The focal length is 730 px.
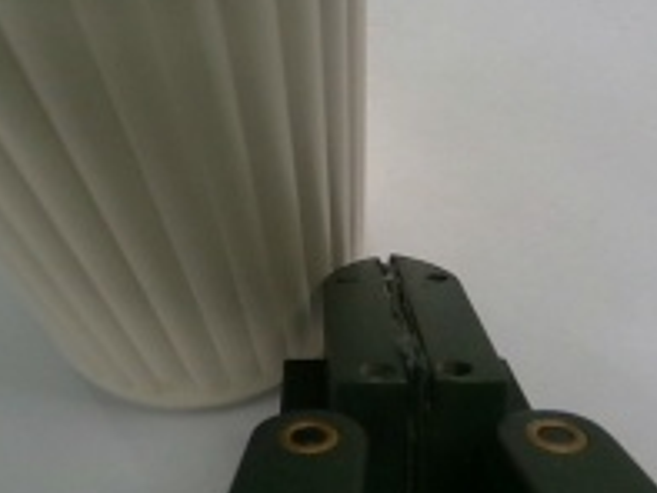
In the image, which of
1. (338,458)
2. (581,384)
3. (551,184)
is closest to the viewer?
(338,458)

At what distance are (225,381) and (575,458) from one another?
4.5cm

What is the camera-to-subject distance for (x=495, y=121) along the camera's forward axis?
0.467 feet

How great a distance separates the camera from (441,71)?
5.90 inches

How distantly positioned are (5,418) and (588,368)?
94 mm

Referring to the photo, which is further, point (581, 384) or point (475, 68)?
point (475, 68)

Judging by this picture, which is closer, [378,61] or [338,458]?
[338,458]

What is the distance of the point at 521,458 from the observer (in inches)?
2.55

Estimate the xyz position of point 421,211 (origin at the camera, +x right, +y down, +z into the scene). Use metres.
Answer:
(0.017, -0.006, 0.132)

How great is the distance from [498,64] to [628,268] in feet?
0.168

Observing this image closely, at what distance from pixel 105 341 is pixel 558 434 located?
0.166ft

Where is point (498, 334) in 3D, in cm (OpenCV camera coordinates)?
(2.8, 1.5, 11.9)

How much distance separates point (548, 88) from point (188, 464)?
9.9 centimetres

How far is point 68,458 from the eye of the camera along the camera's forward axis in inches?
4.36

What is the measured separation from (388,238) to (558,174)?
0.034 m

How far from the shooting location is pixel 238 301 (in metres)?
0.081

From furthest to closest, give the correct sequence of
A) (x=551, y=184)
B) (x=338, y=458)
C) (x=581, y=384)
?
(x=551, y=184) > (x=581, y=384) > (x=338, y=458)

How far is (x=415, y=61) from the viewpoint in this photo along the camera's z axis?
152 millimetres

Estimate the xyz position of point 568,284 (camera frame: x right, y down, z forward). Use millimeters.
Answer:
(41, 7, 123)

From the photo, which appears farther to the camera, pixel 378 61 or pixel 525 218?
pixel 378 61

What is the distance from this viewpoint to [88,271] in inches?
2.84

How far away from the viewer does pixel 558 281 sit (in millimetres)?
124

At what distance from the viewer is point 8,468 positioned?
0.362ft
